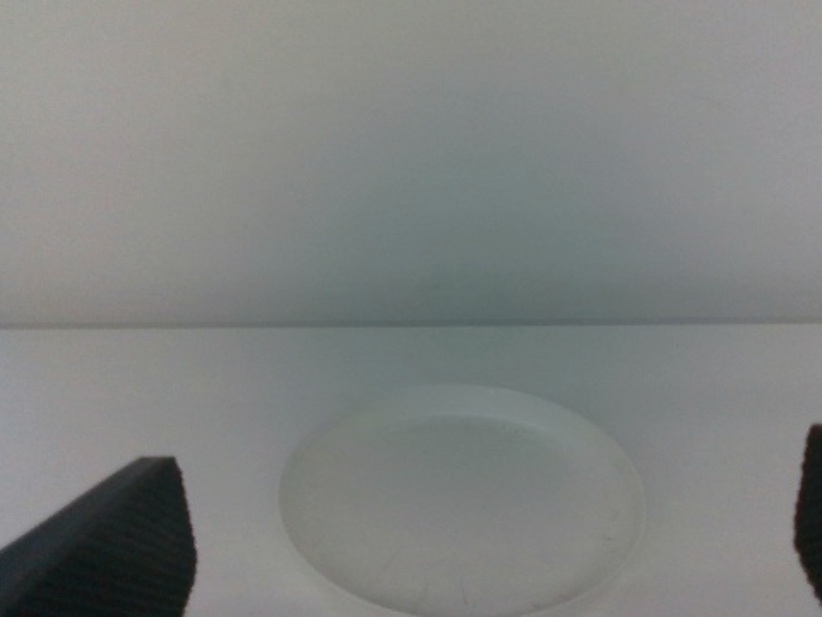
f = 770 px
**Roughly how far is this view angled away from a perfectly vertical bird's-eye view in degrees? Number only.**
65

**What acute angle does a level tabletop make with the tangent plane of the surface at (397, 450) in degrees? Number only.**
1

